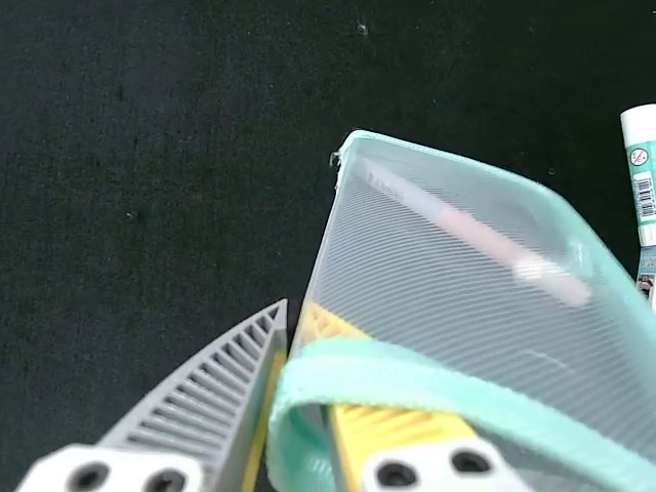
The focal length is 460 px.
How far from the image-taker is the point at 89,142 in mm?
262

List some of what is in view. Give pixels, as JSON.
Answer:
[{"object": "pouch", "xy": [461, 287]}]

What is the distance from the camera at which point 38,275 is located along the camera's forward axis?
0.855ft

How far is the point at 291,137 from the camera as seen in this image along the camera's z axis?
266mm

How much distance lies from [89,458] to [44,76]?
0.26 metres

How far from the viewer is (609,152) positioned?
273mm

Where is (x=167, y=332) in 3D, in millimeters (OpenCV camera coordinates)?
(-84, 52, 263)

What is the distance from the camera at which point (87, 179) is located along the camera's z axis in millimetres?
262

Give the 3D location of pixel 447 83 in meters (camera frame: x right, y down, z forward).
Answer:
(0.075, -0.090, 0.269)

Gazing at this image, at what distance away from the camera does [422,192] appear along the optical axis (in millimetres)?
235

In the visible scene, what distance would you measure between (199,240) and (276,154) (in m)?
0.07

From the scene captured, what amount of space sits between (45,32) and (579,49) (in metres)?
0.30

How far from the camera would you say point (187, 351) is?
0.862ft

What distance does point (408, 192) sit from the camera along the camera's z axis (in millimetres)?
234

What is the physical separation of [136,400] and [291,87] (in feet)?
0.65
